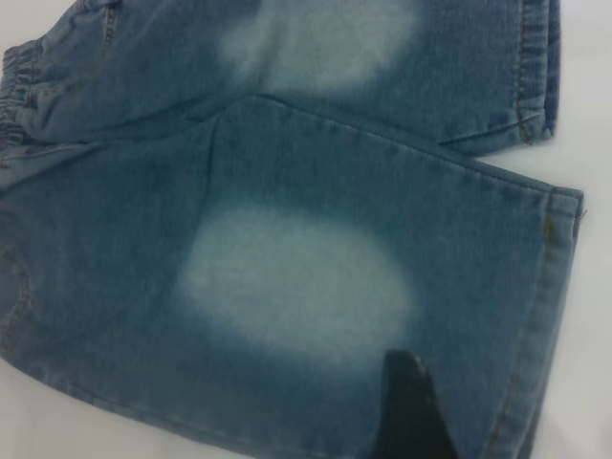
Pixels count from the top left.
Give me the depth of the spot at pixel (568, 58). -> 37.2 cm
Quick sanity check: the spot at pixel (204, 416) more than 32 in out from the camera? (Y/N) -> N
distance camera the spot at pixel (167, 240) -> 43.3 cm
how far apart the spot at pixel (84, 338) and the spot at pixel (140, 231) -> 8.9 cm
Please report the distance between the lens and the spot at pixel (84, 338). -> 43.6 cm
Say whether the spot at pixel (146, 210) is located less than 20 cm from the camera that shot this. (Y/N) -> N
